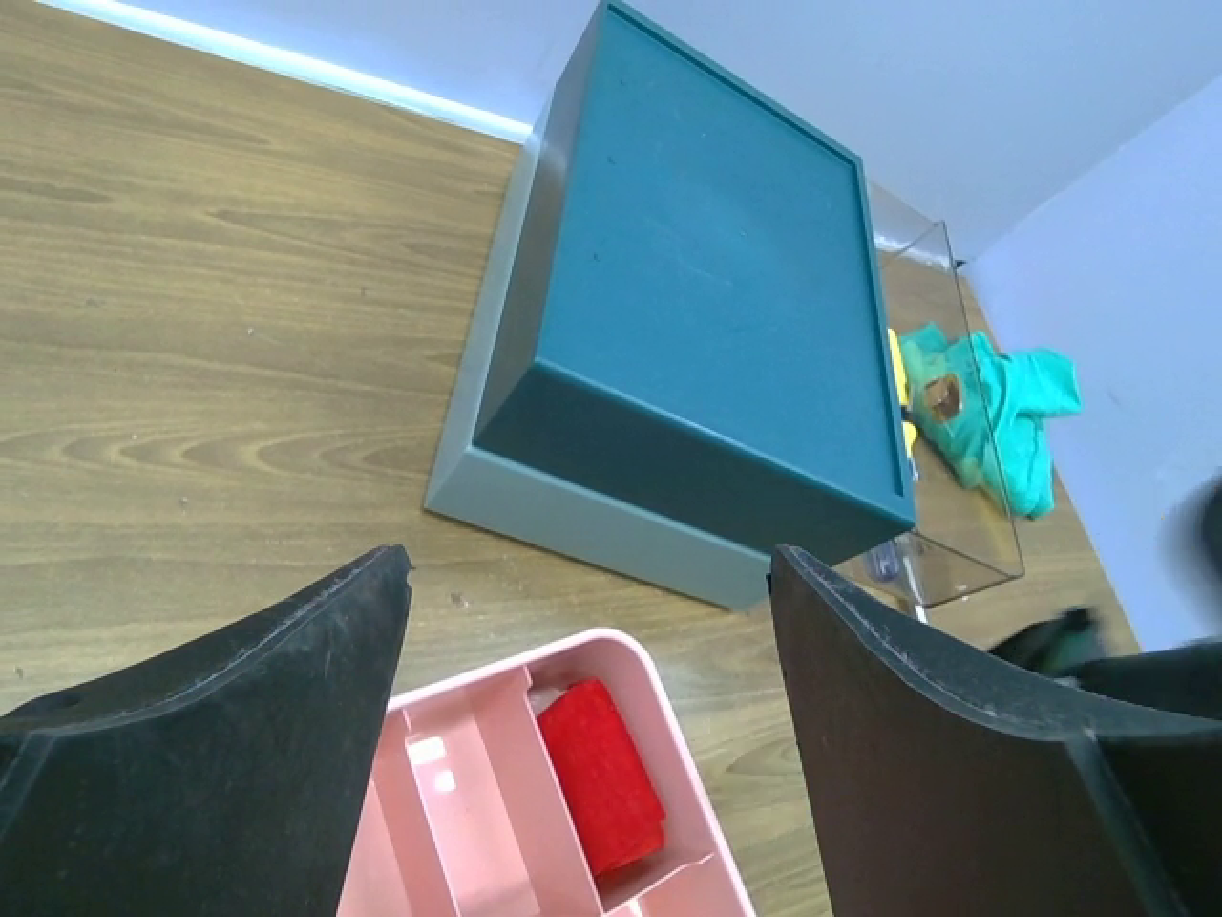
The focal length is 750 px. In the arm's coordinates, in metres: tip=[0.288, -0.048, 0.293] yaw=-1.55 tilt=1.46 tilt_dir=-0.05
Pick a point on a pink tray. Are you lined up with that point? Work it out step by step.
Pink tray: pixel (464, 835)
Spot straight below the gripper: (318, 781)
Gap right in the image ≈ 0.075 m
Gap up in the image ≈ -0.020 m
Image right, in the arm's axes = (cos(yaw), sin(yaw)) = (cos(-1.55), sin(-1.55)) = (0.021, -1.000)
Image up, in the arm's axes = (-sin(yaw), cos(yaw)) = (1.000, 0.021)
Move = gap right × image right + gap up × image up = 0.075 × (0.021, -1.000) + (-0.020) × (1.000, 0.021) = (-0.018, -0.075) m
Target = tip + move = (0.288, -0.048) + (-0.018, -0.075) = (0.270, -0.123) m
Distance to move = √((-0.018)² + (-0.075)²) = 0.077 m
Lined up (within 0.02 m)? 0.077 ≥ 0.02, so no
